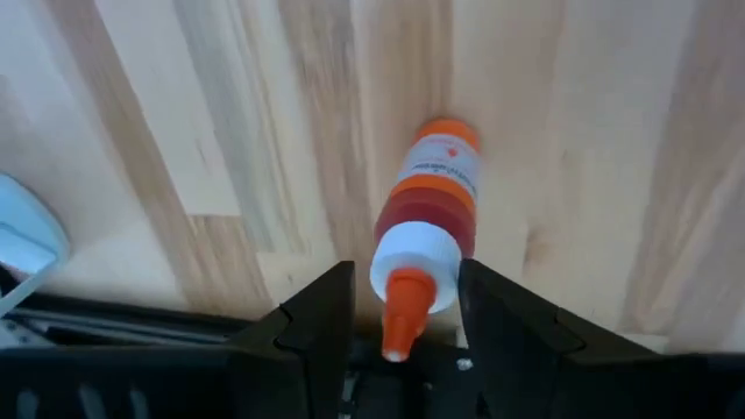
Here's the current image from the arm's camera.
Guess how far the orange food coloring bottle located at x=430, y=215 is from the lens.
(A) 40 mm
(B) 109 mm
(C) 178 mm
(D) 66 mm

B

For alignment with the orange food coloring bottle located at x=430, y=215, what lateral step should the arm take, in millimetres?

right by 6 mm

